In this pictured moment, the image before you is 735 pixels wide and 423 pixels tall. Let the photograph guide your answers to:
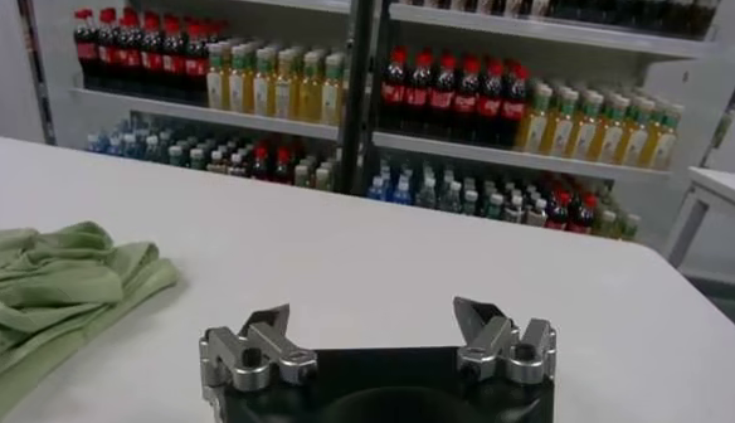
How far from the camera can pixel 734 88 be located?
1048mm

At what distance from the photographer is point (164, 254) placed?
41.3 cm

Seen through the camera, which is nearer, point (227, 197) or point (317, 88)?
point (227, 197)

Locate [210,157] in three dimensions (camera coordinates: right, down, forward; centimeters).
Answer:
(-54.1, -18.4, 141.8)

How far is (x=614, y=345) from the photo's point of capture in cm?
37.3

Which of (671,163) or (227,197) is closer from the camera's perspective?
(227,197)

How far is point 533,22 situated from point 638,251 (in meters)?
0.82

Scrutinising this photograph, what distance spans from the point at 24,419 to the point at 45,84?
138.7cm

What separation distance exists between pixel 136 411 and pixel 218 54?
121.0 cm

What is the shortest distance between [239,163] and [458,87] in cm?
73.6

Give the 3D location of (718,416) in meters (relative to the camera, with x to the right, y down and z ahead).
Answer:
(0.269, 0.157, 0.315)

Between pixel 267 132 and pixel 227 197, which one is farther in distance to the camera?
pixel 267 132

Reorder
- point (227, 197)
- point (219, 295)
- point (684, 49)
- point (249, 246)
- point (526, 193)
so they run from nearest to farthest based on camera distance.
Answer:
point (219, 295)
point (249, 246)
point (227, 197)
point (684, 49)
point (526, 193)

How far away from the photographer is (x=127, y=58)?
128.0cm

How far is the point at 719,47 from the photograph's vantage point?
1.10 meters

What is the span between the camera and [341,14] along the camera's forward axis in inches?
56.72

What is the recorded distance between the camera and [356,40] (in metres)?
1.10

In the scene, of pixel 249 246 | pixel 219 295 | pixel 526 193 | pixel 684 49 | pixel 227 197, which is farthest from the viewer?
pixel 526 193

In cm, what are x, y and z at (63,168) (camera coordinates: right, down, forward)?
(-41.5, -5.9, 55.5)

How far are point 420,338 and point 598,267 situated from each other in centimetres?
27.4

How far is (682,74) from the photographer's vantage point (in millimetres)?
1273

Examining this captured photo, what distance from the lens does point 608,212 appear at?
1.29 metres

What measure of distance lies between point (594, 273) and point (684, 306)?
3.54 inches
